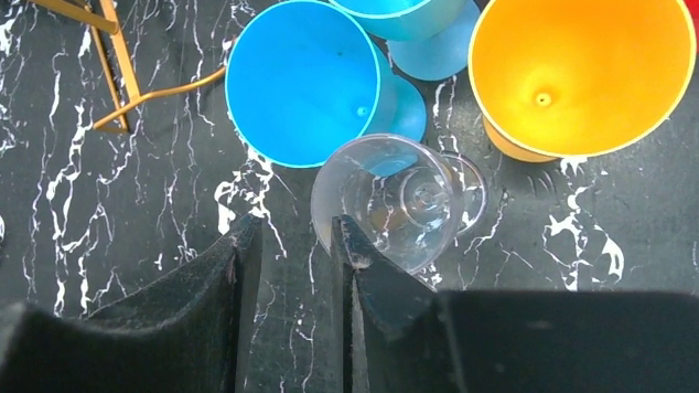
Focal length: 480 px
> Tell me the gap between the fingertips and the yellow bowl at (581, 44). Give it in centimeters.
around 20.2 cm
